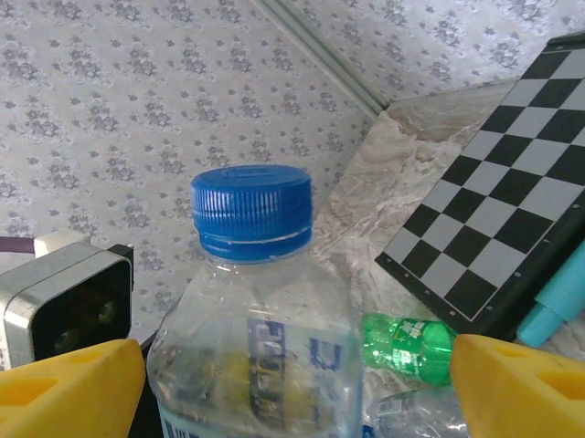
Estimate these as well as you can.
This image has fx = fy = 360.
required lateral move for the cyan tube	Right.
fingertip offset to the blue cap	1 cm left, 4 cm up, 1 cm forward.
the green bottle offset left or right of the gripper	11 cm right.
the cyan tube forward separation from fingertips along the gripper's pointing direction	17 cm.
